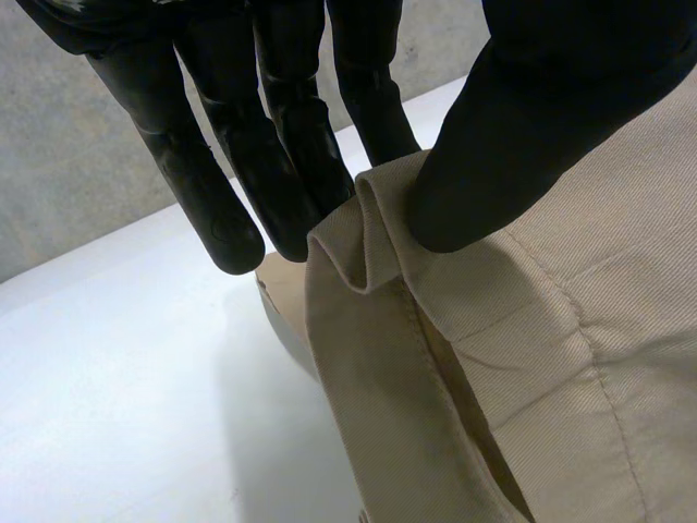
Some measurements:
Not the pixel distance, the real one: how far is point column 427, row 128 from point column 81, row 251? Close to 21.7 inches.
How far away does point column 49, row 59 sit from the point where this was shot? 22.0 inches from the camera.
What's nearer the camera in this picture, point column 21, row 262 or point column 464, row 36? Point column 21, row 262, I think.
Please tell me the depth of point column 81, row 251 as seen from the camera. It's about 25.1 inches away.
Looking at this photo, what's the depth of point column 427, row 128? Looks like 25.2 inches.
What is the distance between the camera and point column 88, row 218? 25.5 inches or so.
